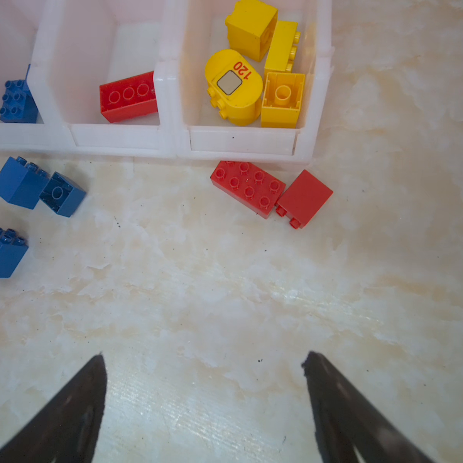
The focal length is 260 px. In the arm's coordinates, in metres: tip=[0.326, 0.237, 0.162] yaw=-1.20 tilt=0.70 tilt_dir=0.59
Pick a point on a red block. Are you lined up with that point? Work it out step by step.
Red block: at (129, 95)
Spot straight below the gripper: (234, 322)
Error right in the picture ≈ -0.105 m
Error up in the picture ≈ 0.213 m
Picture right, in the arm's axes = (cos(yaw), sin(yaw)) = (cos(-1.20), sin(-1.20)) = (0.362, -0.932)
Picture up, in the arm's axes = (-sin(yaw), cos(yaw)) = (0.932, 0.362)
Move = error right · picture right + error up · picture up = -0.105 · (0.362, -0.932) + 0.213 · (0.932, 0.362) = (0.161, 0.175) m
Goal = tip + move = (0.326, 0.237) + (0.161, 0.175) = (0.487, 0.412) m
Length of the move = √(0.161² + 0.175²) = 0.238 m
Lined up (within 0.02 m)? 0.238 ≥ 0.02, so no
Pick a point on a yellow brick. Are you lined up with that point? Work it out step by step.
Yellow brick: at (252, 21)
Spot straight below the gripper: (234, 322)
Error right in the picture ≈ 0.026 m
Error up in the picture ≈ 0.259 m
Picture right, in the arm's axes = (cos(yaw), sin(yaw)) = (cos(-1.20), sin(-1.20)) = (0.362, -0.932)
Picture up, in the arm's axes = (-sin(yaw), cos(yaw)) = (0.932, 0.362)
Move = error right · picture right + error up · picture up = 0.026 · (0.362, -0.932) + 0.259 · (0.932, 0.362) = (0.251, 0.070) m
Goal = tip + move = (0.326, 0.237) + (0.251, 0.070) = (0.577, 0.307) m
Length of the move = √(0.251² + 0.070²) = 0.261 m
Lined up (within 0.02 m)? 0.261 ≥ 0.02, so no
